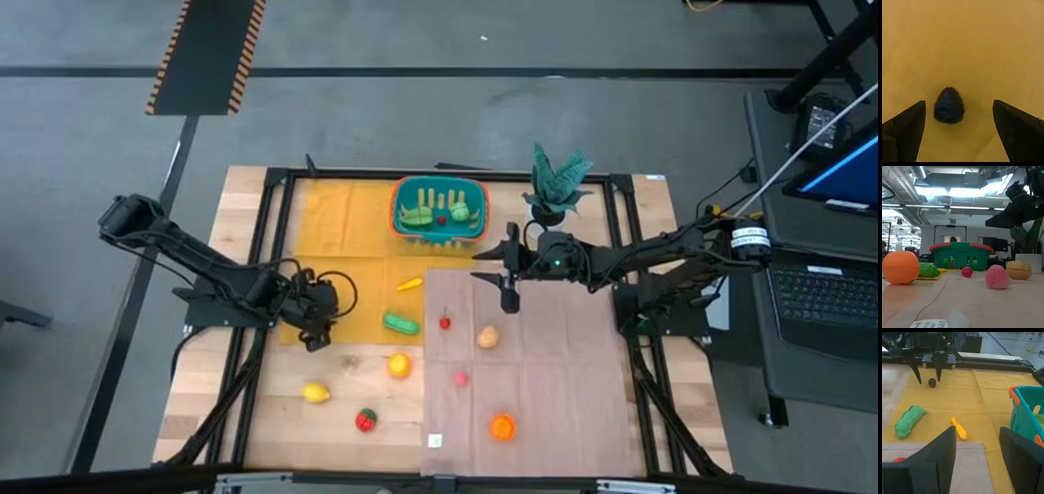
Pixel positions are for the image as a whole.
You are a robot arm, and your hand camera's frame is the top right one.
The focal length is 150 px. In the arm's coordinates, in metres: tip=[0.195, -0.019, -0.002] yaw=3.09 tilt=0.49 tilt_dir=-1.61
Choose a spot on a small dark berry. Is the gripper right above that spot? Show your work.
Small dark berry: at (948, 106)
Where the gripper would land: (956, 107)
Gap right in the image ≈ -0.005 m
Gap up in the image ≈ 0.001 m
Image right, in the arm's axes = (cos(yaw), sin(yaw)) = (cos(3.09), sin(3.09)) = (-0.999, 0.052)
Image up, in the arm's axes = (-sin(yaw), cos(yaw)) = (-0.052, -0.999)
Move = gap right · image right + gap up · image up = -0.005 · (-0.999, 0.052) + 0.001 · (-0.052, -0.999) = (0.005, -0.001) m
Goal = tip + move = (0.195, -0.019) + (0.005, -0.001) = (0.200, -0.020) m
Distance to move = √(0.005² + (-0.001)²) = 0.005 m
Lined up (within 0.02 m)? 0.005 < 0.02, so yes
